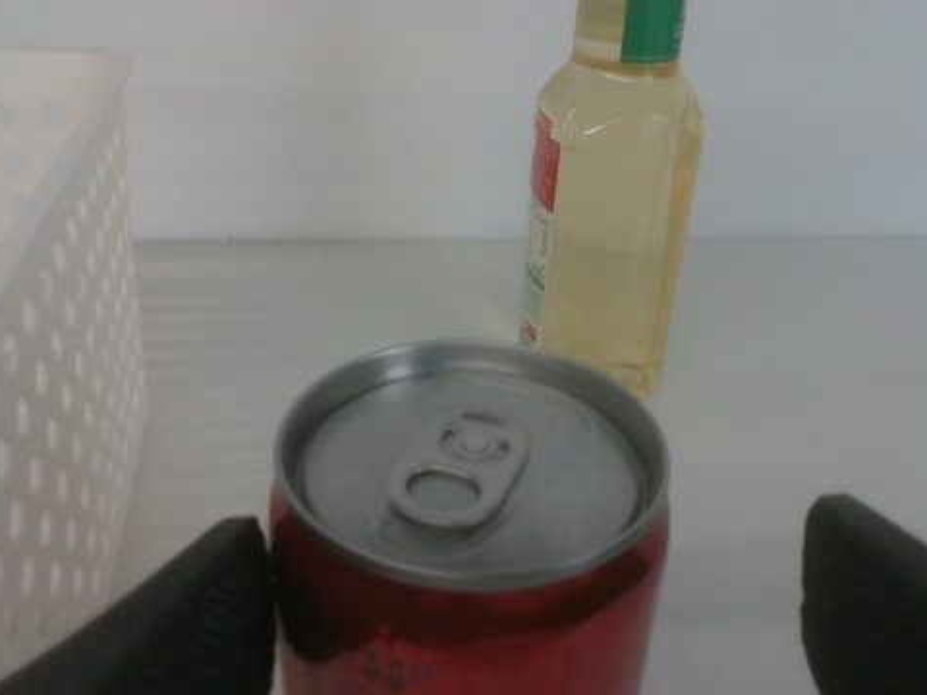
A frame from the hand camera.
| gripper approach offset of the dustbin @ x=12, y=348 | 2.6 in |
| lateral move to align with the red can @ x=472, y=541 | left 0.4 in |
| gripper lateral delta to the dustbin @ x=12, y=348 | left 4.1 in |
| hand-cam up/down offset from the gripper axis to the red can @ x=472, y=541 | up 0.5 in |
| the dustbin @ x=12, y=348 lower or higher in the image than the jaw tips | higher |
